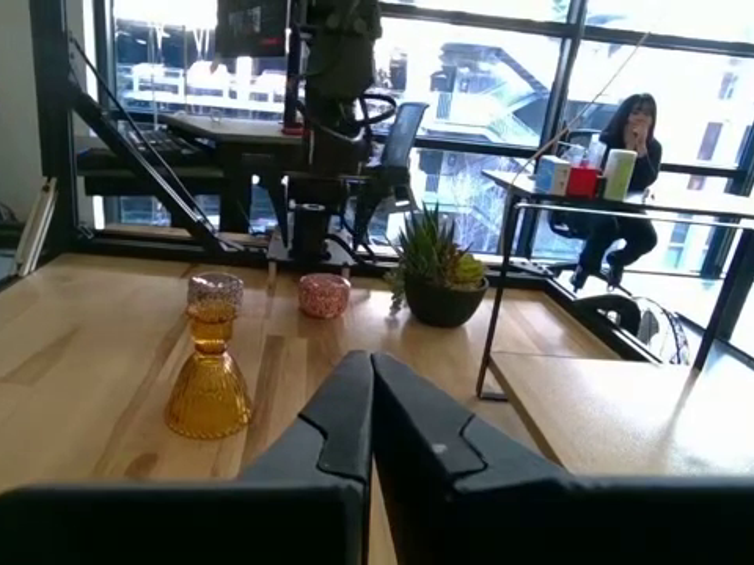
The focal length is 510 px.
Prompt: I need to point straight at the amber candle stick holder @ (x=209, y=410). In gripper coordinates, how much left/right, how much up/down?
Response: It's 9.9 centimetres to the left and 16.8 centimetres down in the gripper's frame.

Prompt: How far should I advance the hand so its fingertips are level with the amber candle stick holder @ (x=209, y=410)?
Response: About 23.0 centimetres along the axis.

